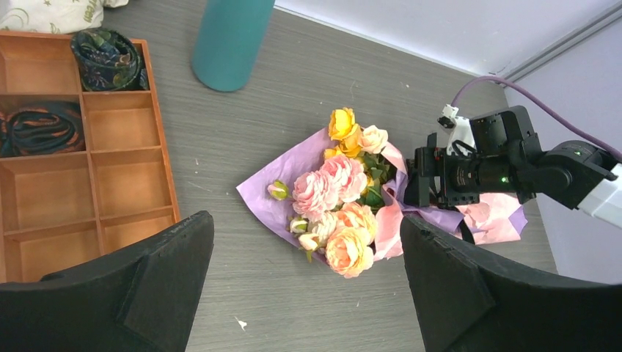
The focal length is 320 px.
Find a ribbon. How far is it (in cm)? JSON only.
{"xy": [108, 59], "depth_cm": 39.9}
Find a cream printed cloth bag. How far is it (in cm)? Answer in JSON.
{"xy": [44, 16], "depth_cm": 40.7}
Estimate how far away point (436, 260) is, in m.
0.104
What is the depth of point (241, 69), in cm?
49.7
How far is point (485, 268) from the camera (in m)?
0.077
